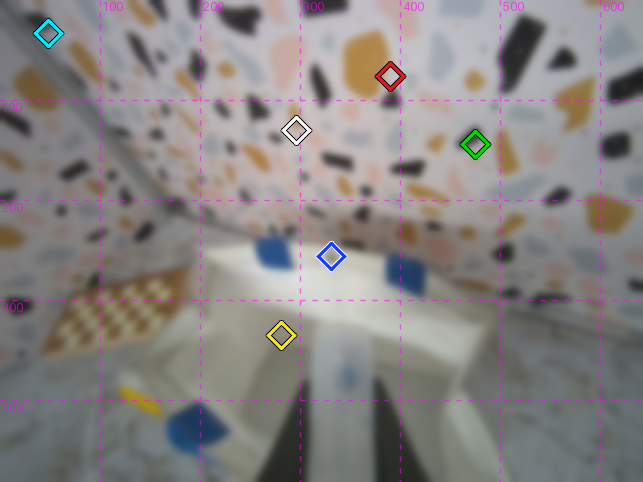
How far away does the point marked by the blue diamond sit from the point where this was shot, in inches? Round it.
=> 12
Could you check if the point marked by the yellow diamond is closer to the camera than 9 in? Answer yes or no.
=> no
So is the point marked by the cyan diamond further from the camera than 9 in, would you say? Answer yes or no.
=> yes
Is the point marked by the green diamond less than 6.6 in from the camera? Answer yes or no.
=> no
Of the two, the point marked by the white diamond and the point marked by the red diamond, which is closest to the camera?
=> point marked by the red diamond
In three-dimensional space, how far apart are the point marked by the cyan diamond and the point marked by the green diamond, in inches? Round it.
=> 27
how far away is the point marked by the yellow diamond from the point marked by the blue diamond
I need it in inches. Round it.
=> 8
